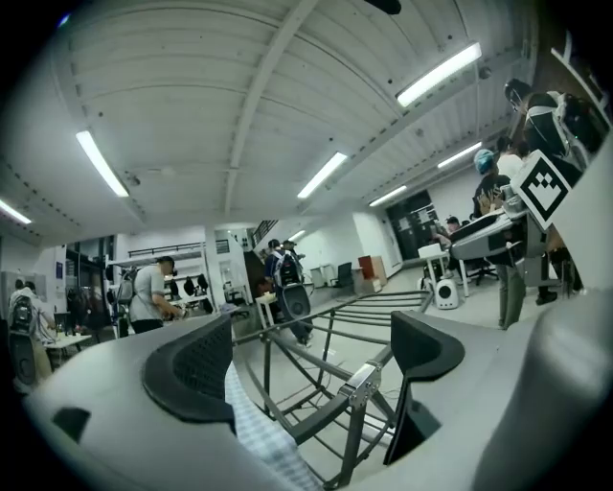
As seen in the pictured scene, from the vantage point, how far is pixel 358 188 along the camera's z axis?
3891 mm

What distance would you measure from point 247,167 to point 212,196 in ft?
3.472

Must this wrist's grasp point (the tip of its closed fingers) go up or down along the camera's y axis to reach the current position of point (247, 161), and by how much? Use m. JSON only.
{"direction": "up", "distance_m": 1.354}

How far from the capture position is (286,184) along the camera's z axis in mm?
2922

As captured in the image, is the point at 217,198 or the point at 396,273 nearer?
the point at 217,198

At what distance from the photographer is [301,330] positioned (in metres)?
1.939

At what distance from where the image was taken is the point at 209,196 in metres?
2.465

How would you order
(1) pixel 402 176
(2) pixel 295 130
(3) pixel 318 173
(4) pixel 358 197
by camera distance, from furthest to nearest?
(4) pixel 358 197 → (1) pixel 402 176 → (3) pixel 318 173 → (2) pixel 295 130

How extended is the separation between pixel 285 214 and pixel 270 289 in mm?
2273

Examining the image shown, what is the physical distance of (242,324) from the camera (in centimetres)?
282.8

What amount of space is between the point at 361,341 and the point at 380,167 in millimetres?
3540

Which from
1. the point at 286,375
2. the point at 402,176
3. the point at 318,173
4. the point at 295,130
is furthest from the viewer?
the point at 402,176

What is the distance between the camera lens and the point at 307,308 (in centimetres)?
194.3

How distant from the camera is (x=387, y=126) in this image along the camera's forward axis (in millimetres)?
1772

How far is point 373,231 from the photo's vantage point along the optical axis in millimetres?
4658

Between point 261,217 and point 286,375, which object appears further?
point 261,217

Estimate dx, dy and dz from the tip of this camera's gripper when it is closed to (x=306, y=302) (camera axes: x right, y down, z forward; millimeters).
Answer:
(-52, 768, 1854)

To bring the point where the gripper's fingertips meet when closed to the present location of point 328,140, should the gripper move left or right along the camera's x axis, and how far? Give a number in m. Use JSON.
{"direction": "right", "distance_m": 0.272}

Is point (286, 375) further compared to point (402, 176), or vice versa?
point (402, 176)

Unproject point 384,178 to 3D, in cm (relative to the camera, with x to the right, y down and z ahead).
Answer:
(208.2, -184.1, 359.1)

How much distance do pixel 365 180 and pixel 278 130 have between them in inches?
106.48

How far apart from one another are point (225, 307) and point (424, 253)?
11.876 ft

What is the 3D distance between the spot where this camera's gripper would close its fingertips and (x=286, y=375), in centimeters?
180.1

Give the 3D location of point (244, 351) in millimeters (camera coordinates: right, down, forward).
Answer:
(-1070, 1754, 1937)

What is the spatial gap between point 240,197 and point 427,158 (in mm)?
4651

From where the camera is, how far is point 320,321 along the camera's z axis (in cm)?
268.9

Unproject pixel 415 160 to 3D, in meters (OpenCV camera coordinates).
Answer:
(2.610, -2.089, 2.832)
